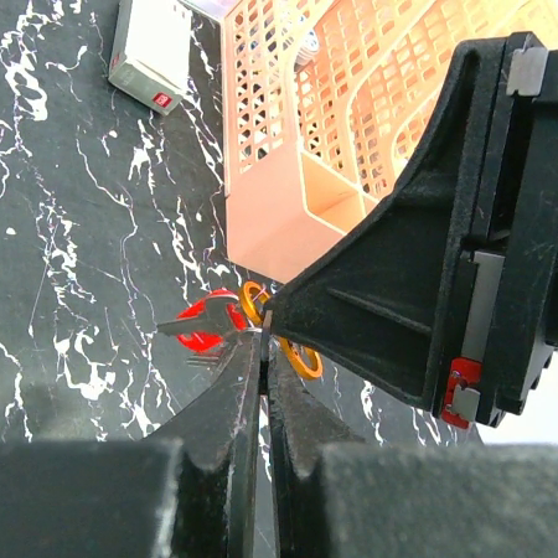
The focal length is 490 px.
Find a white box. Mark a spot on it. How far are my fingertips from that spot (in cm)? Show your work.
Where the fingertips would meet: at (262, 362), depth ≈ 14.9 cm
White box: at (149, 65), depth ≈ 37.4 cm
Forward = object depth - fingertip depth = 37.4 - 14.9 = 22.5 cm
Right of the fingertips ≈ -9.1 cm
Down from the fingertips ≈ -20.1 cm
Straight-line distance = sqrt(forward^2 + right^2 + down^2) = sqrt(22.5^2 + (-9.1)^2 + (-20.1)^2) = 31.5 cm
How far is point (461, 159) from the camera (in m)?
0.119
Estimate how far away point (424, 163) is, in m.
0.126
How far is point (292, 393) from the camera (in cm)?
10.5
